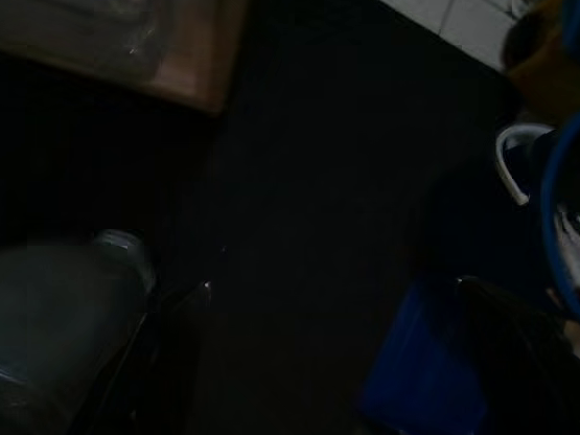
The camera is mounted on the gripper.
Depth reading at the spot at column 292, row 381?

465 mm.

Depth reading at the spot at column 54, row 62?

397 mm.

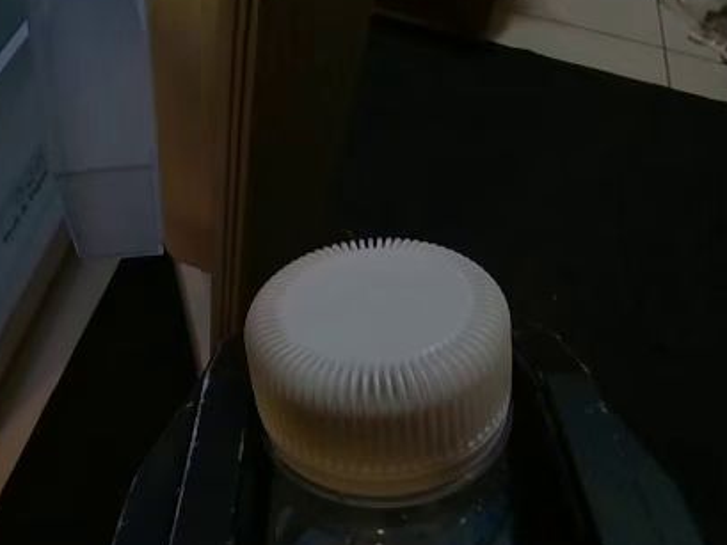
Depth reading at the spot at column 614, row 55?

923 mm.

Depth reading at the ribbed white cap at column 379, row 361?

67 mm.

